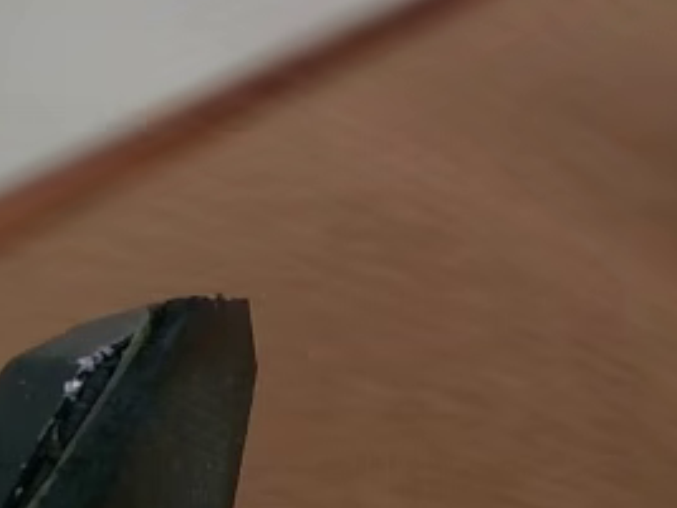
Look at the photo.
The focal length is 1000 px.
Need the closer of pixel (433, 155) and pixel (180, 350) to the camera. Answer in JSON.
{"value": "pixel (180, 350)"}

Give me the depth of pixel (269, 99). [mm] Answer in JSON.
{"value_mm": 325}

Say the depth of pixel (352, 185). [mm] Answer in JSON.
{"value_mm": 298}

